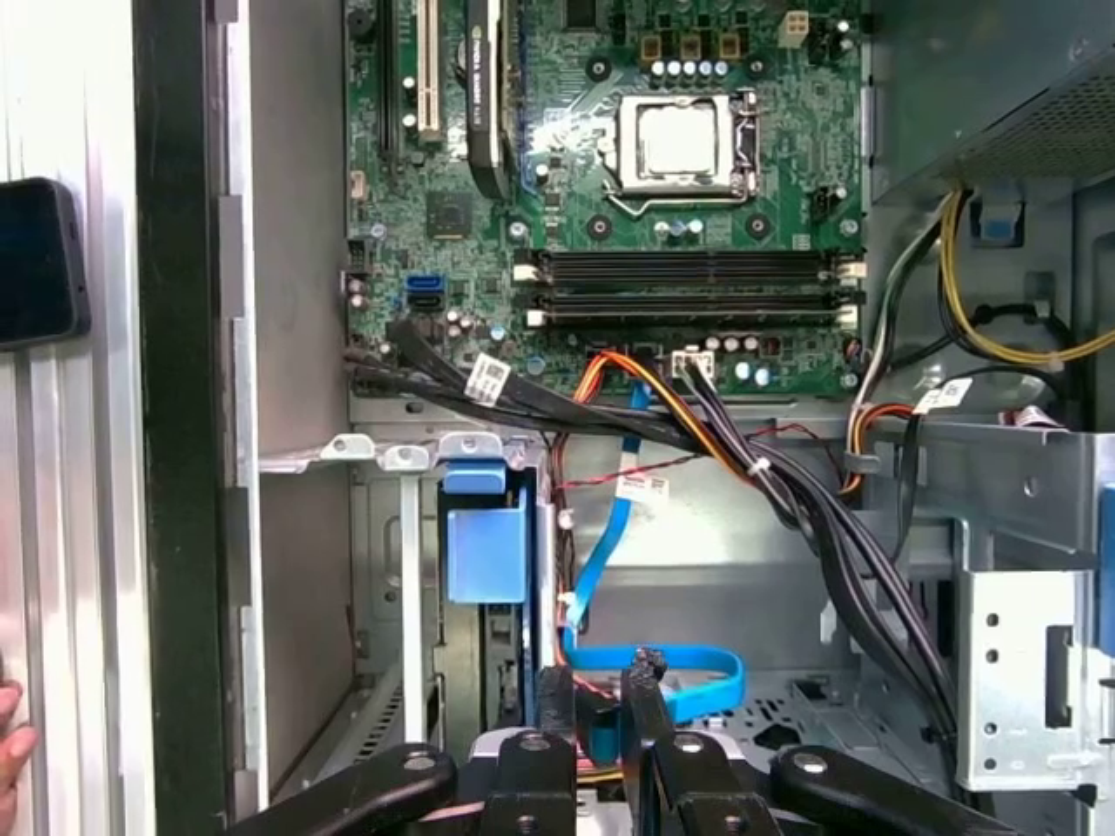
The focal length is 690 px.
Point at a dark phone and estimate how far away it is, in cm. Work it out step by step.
Position in the image: (44, 300)
Opposite edges: (45, 180), (45, 342)
Apparent size = 342 − 180 = 162 px
True size ≈ 7.8 cm
Distance from the camera = focal length × true size ÷ apparent size = 690 × 7.8 ÷ 162 = 33.2 cm
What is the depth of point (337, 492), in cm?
32.4
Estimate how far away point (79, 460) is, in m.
0.350
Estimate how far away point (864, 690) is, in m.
0.329
